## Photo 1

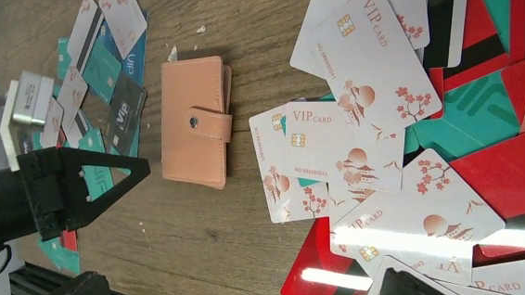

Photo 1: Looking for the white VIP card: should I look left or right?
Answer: Right.
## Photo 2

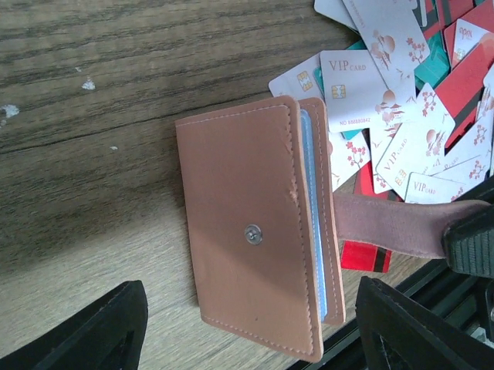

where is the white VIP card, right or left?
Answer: Right.
